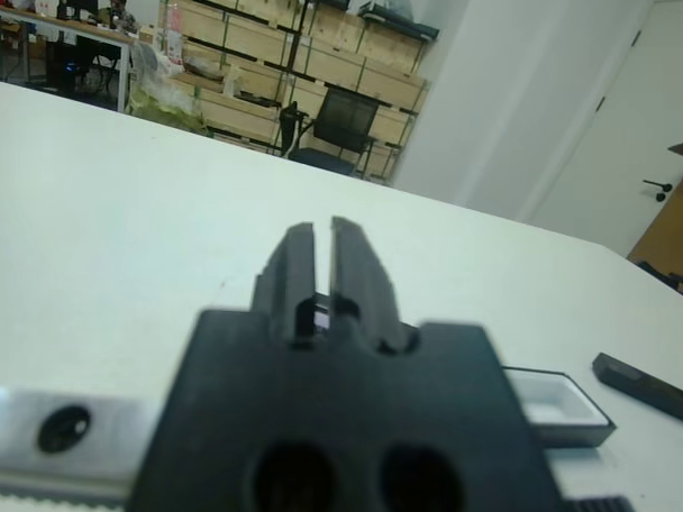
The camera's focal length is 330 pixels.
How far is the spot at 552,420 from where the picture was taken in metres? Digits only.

0.21

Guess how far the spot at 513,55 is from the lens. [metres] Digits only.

2.37

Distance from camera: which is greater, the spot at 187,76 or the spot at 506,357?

spot at 187,76

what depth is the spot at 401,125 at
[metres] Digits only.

2.68

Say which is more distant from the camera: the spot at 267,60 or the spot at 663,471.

spot at 267,60

